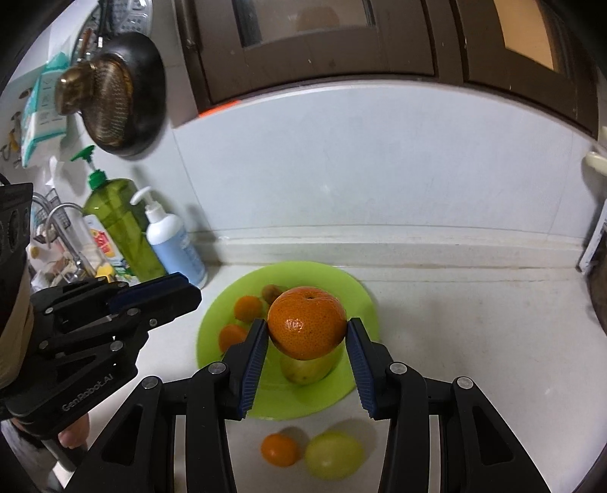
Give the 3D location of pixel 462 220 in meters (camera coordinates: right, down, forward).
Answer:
(0.217, -0.057, 0.271)

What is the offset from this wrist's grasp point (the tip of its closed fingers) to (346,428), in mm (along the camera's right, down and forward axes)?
(37, 124, 51)

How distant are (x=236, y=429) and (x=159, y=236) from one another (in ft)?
0.880

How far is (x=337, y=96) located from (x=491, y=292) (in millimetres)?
327

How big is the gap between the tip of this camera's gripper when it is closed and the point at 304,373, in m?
0.092

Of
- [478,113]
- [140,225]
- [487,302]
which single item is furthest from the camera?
[140,225]

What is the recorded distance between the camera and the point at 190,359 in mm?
264

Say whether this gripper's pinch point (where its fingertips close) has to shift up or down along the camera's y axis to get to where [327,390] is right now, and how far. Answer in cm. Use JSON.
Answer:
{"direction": "down", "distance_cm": 8.8}

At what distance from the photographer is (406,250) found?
31.0 centimetres

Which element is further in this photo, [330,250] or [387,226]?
[330,250]

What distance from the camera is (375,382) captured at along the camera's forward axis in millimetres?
70

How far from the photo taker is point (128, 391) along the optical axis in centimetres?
22.2

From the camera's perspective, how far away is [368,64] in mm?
219

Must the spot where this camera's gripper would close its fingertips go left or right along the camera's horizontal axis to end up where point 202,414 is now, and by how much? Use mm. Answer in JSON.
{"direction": "left", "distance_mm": 32}

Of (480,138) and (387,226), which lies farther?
(387,226)

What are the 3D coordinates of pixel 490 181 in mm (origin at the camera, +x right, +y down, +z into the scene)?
(239, -104, 222)

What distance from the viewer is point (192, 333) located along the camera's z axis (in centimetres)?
29.8

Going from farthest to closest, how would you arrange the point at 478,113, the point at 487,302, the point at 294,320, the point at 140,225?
the point at 140,225, the point at 487,302, the point at 478,113, the point at 294,320

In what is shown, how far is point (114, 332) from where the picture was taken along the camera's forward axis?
8.1 centimetres

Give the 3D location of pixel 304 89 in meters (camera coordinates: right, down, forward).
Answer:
(-0.002, -0.197, 0.217)

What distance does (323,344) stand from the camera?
4.24 inches

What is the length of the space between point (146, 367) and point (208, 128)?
34.8 cm

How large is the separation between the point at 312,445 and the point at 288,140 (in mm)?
317

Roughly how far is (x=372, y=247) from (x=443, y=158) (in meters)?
0.157

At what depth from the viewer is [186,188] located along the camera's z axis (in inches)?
12.98

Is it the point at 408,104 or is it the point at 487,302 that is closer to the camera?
the point at 408,104

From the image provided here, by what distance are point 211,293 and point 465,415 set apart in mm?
370
